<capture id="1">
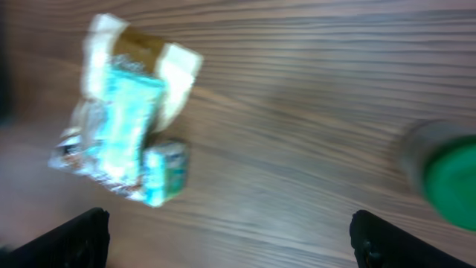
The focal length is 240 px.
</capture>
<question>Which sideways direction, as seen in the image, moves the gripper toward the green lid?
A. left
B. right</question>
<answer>B.</answer>
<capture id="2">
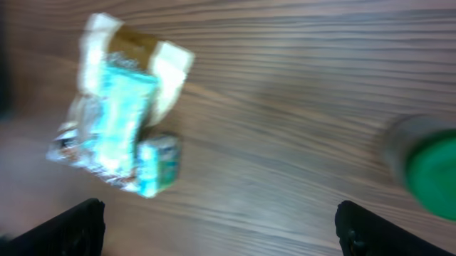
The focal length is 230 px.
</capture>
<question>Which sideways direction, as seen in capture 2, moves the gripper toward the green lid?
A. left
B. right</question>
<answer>B.</answer>
